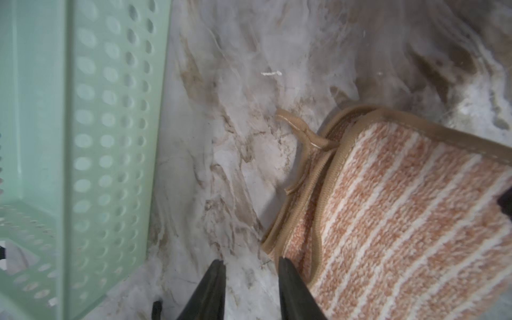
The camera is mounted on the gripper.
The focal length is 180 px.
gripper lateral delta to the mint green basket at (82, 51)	0.100m to the left
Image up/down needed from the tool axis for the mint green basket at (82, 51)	up
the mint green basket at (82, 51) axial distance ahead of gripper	0.059m
